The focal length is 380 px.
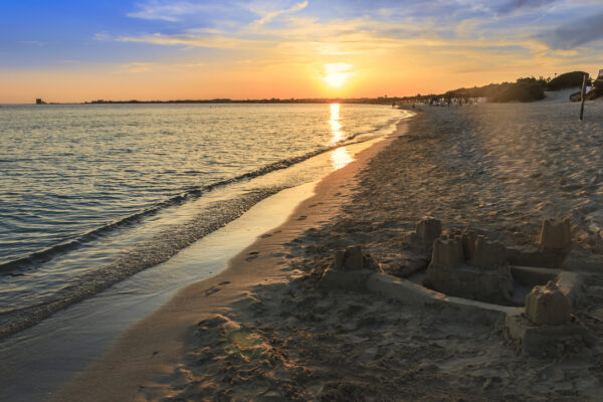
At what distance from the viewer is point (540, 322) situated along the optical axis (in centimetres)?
288

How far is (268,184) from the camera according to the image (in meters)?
12.6

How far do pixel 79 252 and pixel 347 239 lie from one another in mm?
4697

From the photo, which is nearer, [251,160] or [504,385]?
[504,385]

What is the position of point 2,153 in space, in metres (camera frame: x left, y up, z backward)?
(17.35, 2.77, -22.31)

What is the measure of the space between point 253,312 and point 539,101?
59346mm

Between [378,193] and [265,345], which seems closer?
[265,345]

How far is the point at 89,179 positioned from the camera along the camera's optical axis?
14.0 meters

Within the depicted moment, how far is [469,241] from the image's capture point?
4250 millimetres

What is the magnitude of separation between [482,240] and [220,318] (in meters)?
2.84

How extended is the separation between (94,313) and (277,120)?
6613 centimetres

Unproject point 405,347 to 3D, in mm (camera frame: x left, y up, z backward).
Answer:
(-856, -1203, -3164)

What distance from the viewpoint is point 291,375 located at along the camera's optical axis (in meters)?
2.91

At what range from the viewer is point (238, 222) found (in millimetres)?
8172

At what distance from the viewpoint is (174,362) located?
129 inches

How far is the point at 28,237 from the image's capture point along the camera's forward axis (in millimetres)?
7621

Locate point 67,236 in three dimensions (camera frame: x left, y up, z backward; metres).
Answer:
(4.64, -0.71, -7.63)

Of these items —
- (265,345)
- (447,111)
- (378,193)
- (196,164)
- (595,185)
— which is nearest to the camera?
(265,345)

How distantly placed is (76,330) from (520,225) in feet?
19.2

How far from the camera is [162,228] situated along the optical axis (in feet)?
26.2

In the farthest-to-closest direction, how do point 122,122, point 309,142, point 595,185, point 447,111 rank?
point 122,122, point 447,111, point 309,142, point 595,185

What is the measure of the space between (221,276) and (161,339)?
1.55 meters

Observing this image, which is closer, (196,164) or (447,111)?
(196,164)
